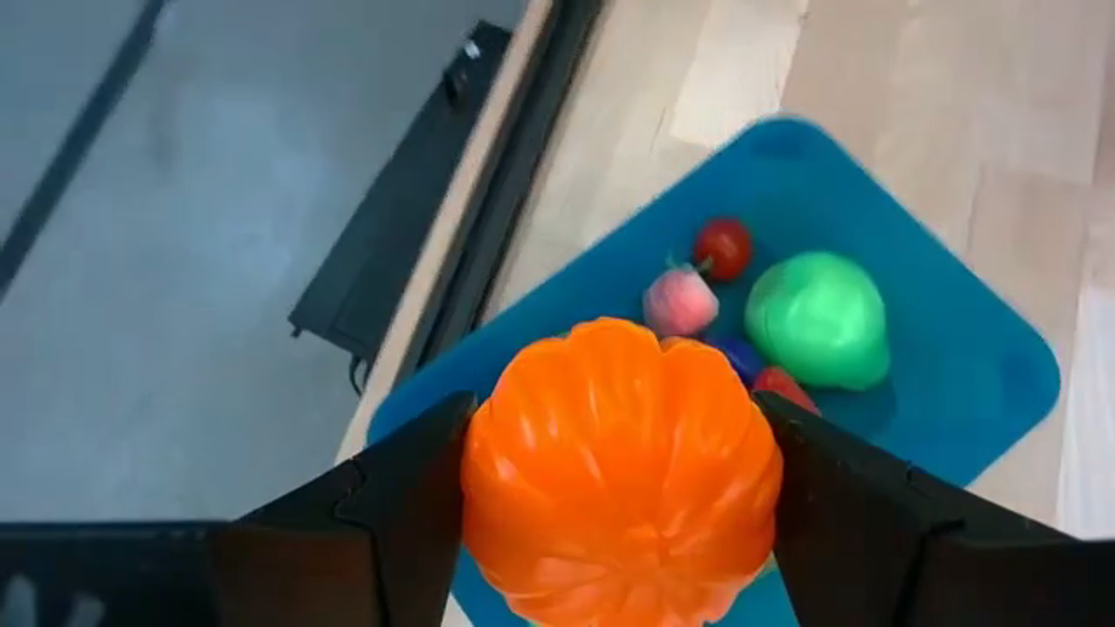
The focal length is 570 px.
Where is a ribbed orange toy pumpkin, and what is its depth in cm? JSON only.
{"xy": [621, 472], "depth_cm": 7.4}
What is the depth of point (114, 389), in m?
1.103
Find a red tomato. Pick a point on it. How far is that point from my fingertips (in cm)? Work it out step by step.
Where the fingertips would meet: at (615, 417), depth ≈ 11.0 cm
Red tomato: at (722, 249), depth ≈ 22.9 cm
Forward = object depth − fingertip depth = 22.9 − 11.0 = 11.9 cm
Right of the fingertips ≈ 5.4 cm
Down from the fingertips ≈ -4.7 cm
Distance = √(forward² + right² + down²) = √(11.9² + 5.4² + (-4.7)²) = 13.9 cm
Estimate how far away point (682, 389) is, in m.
0.080
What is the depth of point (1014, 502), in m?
0.216
